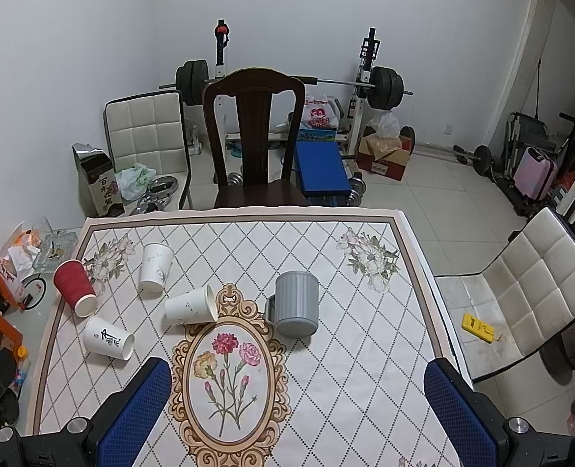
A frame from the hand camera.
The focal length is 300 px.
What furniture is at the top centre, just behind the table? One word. Chair
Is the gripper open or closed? It is open.
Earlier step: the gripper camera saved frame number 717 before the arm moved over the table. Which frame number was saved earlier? The saved frame was number 717.
Measure the straight-line distance from the spot seen at (109,339) to the red cup seen at (75,287). 15.9 cm
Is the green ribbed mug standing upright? The ribbed mug is grey, not green.
